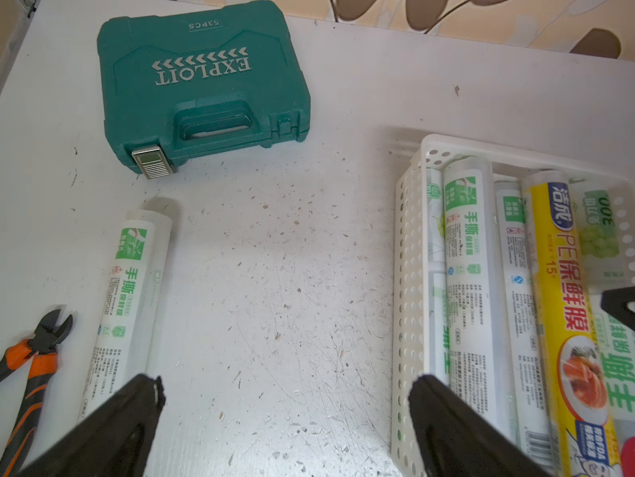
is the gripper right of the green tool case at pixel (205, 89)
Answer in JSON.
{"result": true}

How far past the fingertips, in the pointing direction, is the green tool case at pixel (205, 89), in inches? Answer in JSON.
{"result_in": 12}

